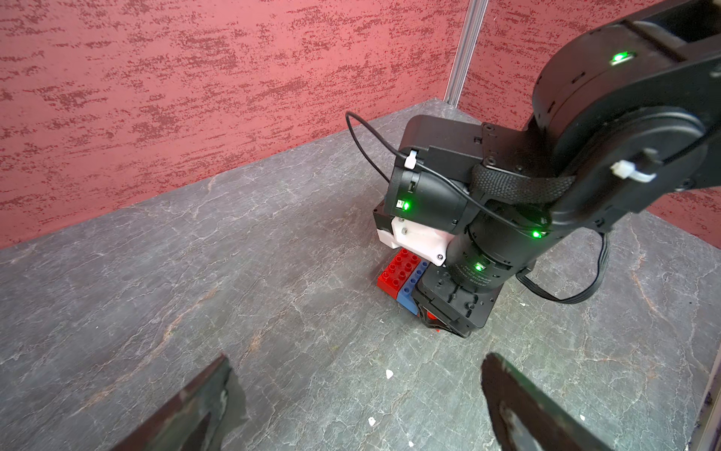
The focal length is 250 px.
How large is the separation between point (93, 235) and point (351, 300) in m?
0.431

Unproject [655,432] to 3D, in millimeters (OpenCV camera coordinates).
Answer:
(323, 212, 274)

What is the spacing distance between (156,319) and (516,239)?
16.33 inches

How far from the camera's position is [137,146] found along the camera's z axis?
1.406ft

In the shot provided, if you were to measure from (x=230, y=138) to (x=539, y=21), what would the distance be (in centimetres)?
71.9

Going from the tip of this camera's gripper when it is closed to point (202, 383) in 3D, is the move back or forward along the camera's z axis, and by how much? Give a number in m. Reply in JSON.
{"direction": "back", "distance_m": 0.017}

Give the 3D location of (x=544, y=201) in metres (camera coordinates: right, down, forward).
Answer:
(0.105, -0.012, 0.142)

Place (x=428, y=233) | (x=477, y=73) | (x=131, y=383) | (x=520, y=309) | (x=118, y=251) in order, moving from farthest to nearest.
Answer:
(x=477, y=73) → (x=118, y=251) → (x=520, y=309) → (x=131, y=383) → (x=428, y=233)

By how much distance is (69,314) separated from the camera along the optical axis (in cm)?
32.9

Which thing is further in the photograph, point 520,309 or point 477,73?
point 477,73

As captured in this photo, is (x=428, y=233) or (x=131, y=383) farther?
(x=131, y=383)

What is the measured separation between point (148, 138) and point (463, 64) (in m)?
0.789

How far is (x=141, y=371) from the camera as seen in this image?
291 mm

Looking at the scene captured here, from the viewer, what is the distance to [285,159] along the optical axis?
1.834 feet

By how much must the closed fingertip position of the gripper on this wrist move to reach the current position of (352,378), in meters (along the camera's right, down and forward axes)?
(-0.007, 0.118, 0.200)

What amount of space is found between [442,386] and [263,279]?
268 mm

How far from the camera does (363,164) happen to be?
560mm

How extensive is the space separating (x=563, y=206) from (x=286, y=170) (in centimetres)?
48.8

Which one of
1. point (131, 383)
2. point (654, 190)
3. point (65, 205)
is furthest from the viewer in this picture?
point (65, 205)

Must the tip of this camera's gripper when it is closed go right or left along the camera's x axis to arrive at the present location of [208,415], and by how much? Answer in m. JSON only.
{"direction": "left", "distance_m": 0.048}

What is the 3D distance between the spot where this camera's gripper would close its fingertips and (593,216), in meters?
0.136

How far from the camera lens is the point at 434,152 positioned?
156 mm

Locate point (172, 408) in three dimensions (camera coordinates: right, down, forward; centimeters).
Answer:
(-5.0, 4.7, 6.9)

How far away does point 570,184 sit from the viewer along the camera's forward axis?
13.2 centimetres

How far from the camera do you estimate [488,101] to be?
735mm

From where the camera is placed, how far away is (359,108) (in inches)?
25.24

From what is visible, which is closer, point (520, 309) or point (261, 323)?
point (261, 323)
